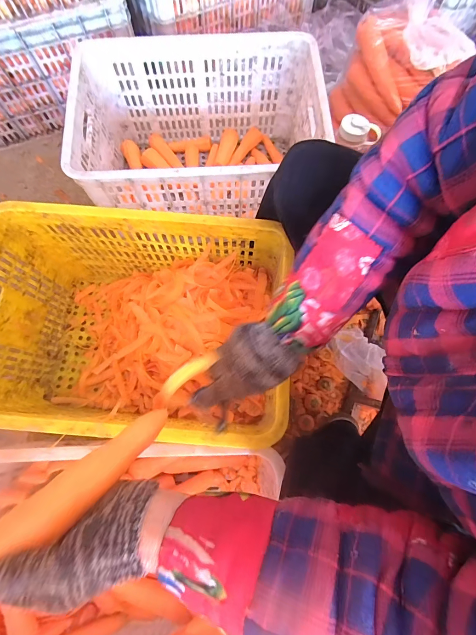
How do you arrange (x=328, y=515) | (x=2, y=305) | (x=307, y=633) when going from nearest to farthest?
(x=307, y=633), (x=328, y=515), (x=2, y=305)

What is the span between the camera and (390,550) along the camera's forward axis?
0.697 ft

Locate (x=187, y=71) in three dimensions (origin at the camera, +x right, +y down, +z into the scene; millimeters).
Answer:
(-118, -576, 720)

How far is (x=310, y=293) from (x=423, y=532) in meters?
0.216

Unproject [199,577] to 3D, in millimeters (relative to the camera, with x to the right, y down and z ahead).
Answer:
(-26, 179, 212)

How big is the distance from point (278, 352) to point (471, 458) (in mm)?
207

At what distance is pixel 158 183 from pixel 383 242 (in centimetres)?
48.3

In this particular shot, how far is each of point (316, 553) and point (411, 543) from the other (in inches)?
2.74

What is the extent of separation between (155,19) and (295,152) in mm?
771

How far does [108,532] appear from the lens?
0.718ft

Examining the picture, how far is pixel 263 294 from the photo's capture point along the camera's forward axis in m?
0.617

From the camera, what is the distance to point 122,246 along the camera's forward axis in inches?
24.27

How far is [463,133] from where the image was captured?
20.0 cm

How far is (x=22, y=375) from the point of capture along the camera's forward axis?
0.631m

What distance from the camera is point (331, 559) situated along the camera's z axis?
0.209m

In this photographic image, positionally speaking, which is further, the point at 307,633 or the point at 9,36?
the point at 9,36

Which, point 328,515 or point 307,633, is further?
point 328,515

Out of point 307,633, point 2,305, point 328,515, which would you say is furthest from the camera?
point 2,305

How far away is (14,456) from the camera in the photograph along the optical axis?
1.394ft

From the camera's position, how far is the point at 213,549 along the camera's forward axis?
0.710 feet

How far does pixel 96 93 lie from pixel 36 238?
0.390 meters

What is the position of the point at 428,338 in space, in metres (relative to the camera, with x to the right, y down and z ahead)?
(0.142, 0.016, 0.228)

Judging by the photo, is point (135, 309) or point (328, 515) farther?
point (135, 309)
